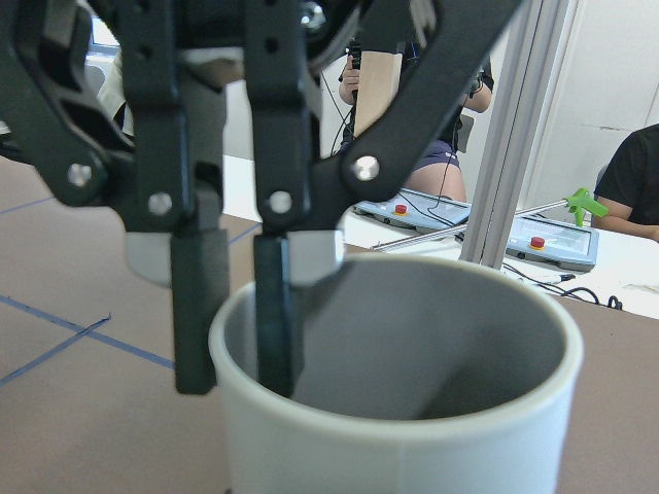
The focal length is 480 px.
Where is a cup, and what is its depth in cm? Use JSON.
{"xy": [412, 443], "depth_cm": 8.2}
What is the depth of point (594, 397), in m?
0.517
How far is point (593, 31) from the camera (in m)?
2.134
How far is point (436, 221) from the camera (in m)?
1.146
